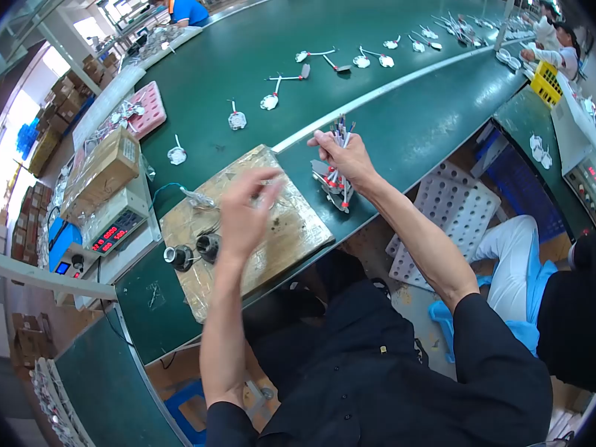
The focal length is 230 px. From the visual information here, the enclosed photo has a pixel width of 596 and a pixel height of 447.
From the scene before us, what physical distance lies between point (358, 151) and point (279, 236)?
21.5 cm

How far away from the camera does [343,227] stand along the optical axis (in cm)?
45.3

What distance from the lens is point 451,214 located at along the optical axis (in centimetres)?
84.7

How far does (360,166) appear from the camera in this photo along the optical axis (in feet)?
1.164

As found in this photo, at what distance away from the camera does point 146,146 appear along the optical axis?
646 millimetres

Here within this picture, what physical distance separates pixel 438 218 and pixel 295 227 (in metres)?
0.764

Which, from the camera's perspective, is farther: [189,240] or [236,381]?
[189,240]

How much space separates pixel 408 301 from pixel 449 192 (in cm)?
58.9

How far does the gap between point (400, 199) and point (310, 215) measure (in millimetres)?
177

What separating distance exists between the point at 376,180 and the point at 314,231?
0.153 metres

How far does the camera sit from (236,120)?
0.569 meters

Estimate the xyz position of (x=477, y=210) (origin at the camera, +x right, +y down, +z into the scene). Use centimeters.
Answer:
(77.9, -5.6, 77.0)

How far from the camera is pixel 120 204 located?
16.18 inches

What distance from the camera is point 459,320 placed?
271 mm

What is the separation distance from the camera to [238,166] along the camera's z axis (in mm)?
510

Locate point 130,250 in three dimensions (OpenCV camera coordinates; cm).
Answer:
(-44.6, 7.3, 49.0)

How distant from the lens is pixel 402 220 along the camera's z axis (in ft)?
1.145

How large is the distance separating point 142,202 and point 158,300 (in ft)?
0.823

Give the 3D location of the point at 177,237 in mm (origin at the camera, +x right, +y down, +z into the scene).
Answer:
(-281, 34, 483)
